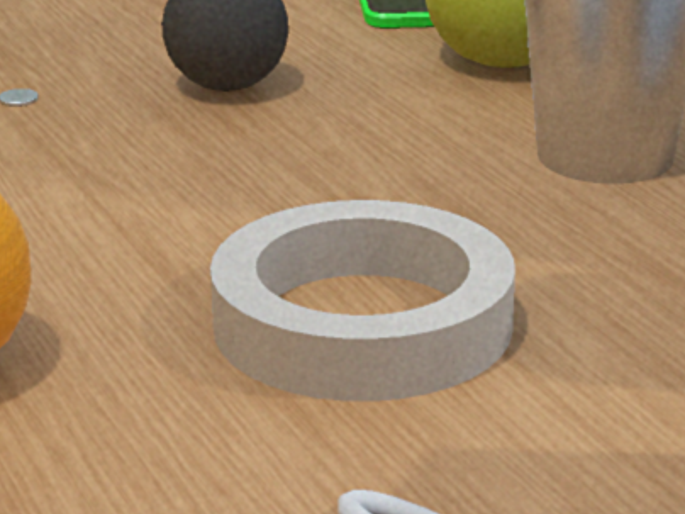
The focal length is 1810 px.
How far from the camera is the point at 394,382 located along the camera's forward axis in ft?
1.972

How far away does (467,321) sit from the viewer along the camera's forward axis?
604 millimetres

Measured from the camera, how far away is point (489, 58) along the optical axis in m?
0.861

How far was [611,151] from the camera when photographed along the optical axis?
75.0 centimetres

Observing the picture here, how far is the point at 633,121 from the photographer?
0.742m

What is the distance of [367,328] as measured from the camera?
59.9 cm

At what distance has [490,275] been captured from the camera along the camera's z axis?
0.632 m
